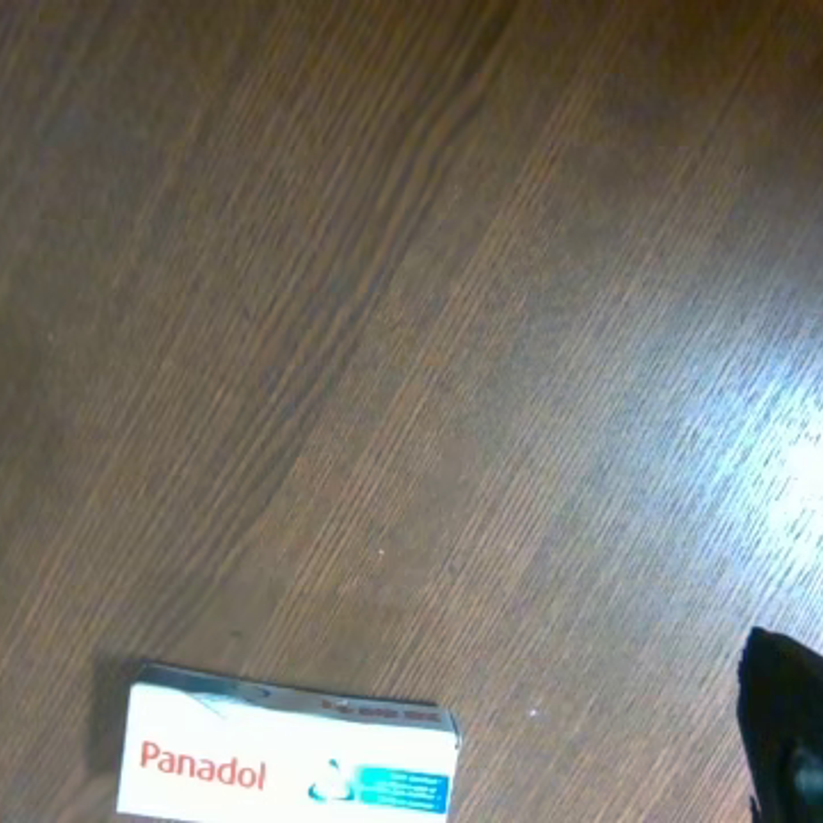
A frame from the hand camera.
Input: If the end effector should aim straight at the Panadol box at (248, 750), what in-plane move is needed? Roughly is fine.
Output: left by 3 cm, down by 15 cm
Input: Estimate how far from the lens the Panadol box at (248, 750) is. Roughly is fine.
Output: roughly 27 cm
